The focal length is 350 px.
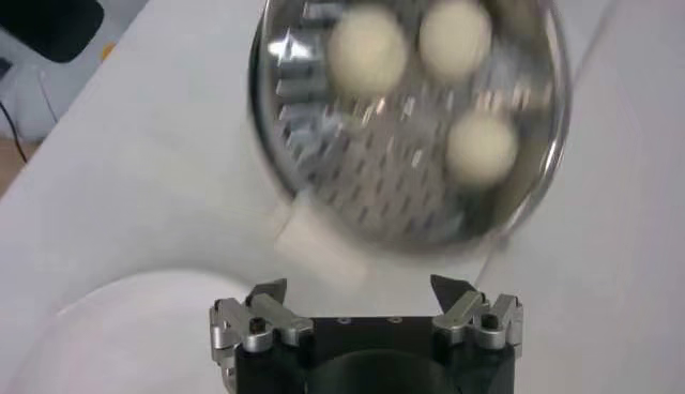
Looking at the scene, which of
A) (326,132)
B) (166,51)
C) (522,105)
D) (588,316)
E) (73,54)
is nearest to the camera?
(326,132)

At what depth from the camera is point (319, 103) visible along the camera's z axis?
1.077ft

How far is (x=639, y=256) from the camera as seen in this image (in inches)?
27.03

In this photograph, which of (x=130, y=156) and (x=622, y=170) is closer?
(x=130, y=156)

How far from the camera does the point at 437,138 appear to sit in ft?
1.205

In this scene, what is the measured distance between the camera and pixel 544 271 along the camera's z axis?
60.5 centimetres

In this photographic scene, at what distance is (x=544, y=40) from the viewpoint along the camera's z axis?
1.153ft

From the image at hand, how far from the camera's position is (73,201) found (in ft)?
1.253

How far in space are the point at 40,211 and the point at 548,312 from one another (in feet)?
2.440

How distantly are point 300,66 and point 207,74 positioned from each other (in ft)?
0.551

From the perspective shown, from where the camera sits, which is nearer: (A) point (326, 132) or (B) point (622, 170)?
(A) point (326, 132)

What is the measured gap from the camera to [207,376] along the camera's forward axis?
428mm

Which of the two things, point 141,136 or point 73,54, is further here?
point 73,54

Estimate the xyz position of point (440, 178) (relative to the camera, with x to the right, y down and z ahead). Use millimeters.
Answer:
(99, -26, 368)

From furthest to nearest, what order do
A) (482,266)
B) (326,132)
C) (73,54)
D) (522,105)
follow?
(73,54) > (482,266) > (522,105) > (326,132)

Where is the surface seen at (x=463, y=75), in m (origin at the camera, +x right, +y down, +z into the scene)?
(0.121, -0.131, 0.358)

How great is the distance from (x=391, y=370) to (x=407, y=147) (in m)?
0.261

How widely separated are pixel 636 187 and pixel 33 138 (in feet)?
4.307

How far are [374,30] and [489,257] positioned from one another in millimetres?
407

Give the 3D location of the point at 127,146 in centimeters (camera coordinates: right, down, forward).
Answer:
(-24.7, -6.5, 39.9)

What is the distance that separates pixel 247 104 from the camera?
44.1cm

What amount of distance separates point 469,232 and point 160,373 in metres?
0.384

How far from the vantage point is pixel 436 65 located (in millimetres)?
352
